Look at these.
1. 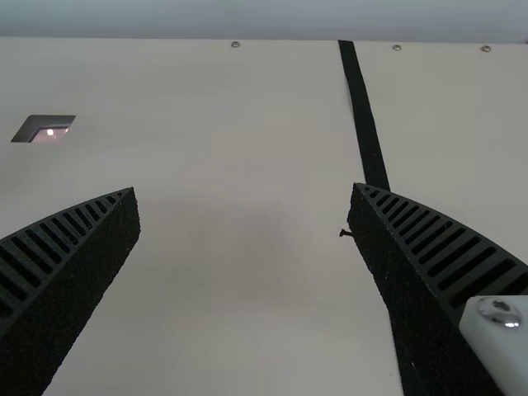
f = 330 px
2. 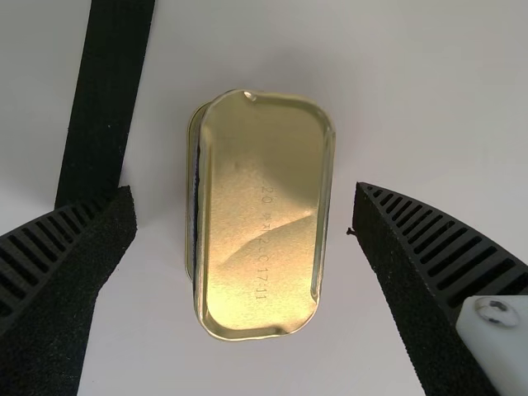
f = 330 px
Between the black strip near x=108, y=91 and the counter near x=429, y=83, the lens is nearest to the black strip.
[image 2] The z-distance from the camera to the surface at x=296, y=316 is 12.6 centimeters.
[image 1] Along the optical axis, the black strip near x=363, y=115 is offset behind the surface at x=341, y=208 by 8.4 centimeters.
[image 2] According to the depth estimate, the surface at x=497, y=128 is 19.3 centimeters from the camera.
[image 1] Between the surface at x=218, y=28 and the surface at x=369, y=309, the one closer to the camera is the surface at x=369, y=309.
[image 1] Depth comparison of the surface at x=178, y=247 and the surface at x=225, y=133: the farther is the surface at x=225, y=133.
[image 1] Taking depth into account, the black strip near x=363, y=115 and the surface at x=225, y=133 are 17.6 centimeters apart.
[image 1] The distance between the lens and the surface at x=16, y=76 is 46.3 centimeters.
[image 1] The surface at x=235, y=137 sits 38.5 centimeters from the camera.
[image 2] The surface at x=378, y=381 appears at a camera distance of 20.2 centimeters.
